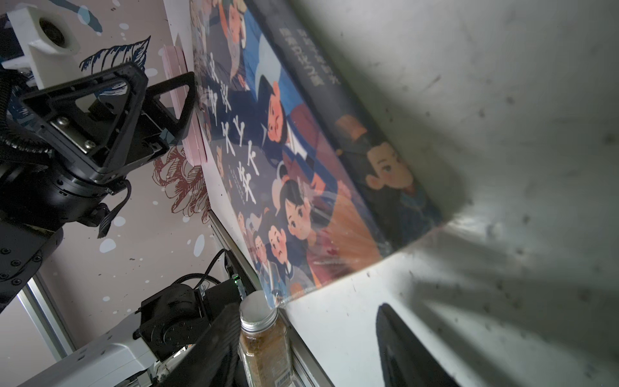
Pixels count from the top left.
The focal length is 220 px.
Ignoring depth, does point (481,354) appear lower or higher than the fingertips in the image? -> Lower.
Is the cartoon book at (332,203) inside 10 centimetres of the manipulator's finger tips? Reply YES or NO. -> YES.
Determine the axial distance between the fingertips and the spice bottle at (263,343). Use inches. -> About 3.0 inches.
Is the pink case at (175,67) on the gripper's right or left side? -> Left.
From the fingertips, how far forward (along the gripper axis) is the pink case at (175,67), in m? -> About 0.373 metres.
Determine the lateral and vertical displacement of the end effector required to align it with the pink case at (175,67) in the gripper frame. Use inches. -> Left: 9.0 inches and up: 3.7 inches.
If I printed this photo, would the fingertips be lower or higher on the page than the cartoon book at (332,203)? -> Lower.
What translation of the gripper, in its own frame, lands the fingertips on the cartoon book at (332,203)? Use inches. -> Right: 0.4 inches, up: 1.8 inches and forward: 0.4 inches.
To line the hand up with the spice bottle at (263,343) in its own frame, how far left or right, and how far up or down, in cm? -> Left: 4.6 centimetres and down: 15.1 centimetres.
